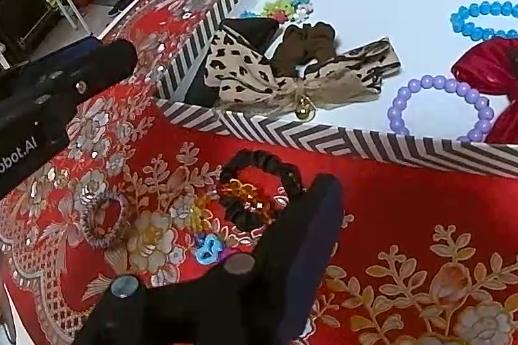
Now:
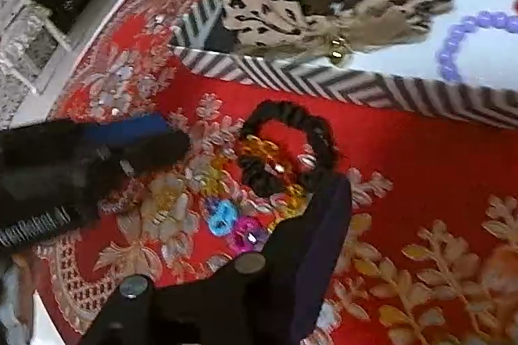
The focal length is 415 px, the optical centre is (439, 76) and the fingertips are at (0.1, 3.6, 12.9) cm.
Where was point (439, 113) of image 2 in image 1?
[390, 159]
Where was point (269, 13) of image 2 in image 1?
[246, 74]
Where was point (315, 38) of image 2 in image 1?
[284, 96]
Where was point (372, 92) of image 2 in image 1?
[335, 143]
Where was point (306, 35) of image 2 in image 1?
[277, 94]
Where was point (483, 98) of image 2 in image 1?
[426, 146]
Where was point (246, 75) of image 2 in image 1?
[224, 127]
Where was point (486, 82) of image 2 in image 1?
[429, 134]
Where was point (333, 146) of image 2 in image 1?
[303, 188]
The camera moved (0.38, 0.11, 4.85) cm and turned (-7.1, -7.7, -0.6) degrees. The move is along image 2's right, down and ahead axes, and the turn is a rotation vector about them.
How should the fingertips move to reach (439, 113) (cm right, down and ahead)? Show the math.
In image 1: (390, 159)
Lens distortion: small
Without the rotation = (390, 159) rotated by (7.1, 7.7, 0.6) degrees = (446, 106)
Parallax in x = 446 - 439 = 7 px, too small to triangulate
Depth: about 20.4 cm
Right of the camera = (x - centre x) * depth / focal length = (439 - 439) * 20.4 / 415 = 0.0 cm
Down from the camera = (y - centre y) * depth / focal length = (113 - 76) * 20.4 / 415 = 1.8 cm
Offset = (right, down, depth) - fingertips = (0.0, 1.8, 20.4) - (0.1, 3.6, 12.9) = (-0.1, -1.8, 7.5) cm
Is that point where the fingertips would close? no
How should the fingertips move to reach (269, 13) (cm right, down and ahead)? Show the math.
In image 1: (246, 74)
Lens distortion: too large to triangulate
Depth: about 23.3 cm
Right of the camera: about -10.2 cm
Down from the camera: about -3.8 cm
Offset = (right, down, depth) - fingertips = (-10.2, -3.8, 23.3) - (0.1, 3.6, 12.9) = (-10.3, -7.4, 10.4) cm
Is that point where the fingertips would close? no
